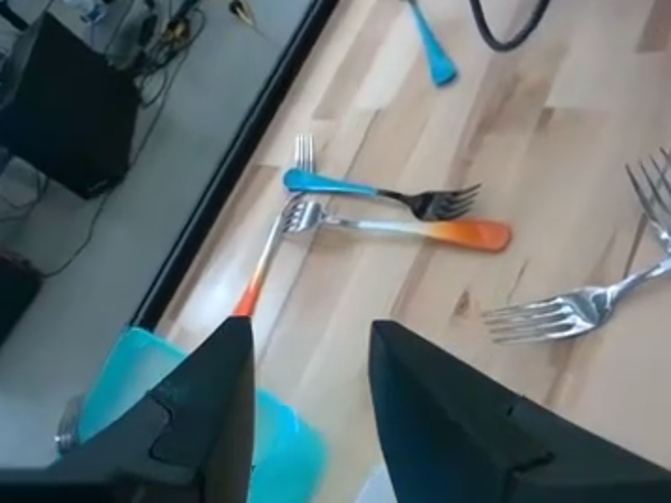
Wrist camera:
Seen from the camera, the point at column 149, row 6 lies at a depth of 3.19 m.
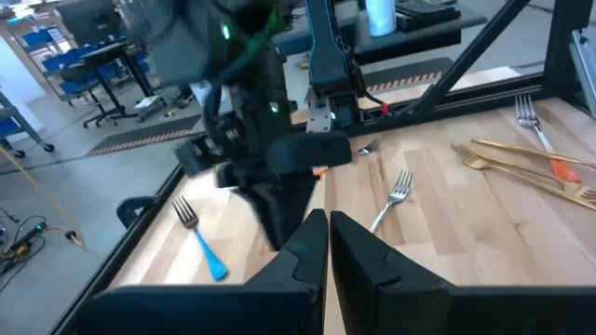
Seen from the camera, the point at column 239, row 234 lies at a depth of 0.45 m.
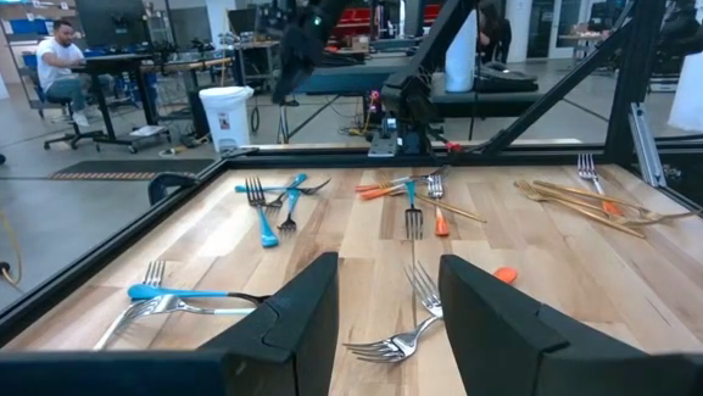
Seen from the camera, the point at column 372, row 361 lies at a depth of 0.31 m.
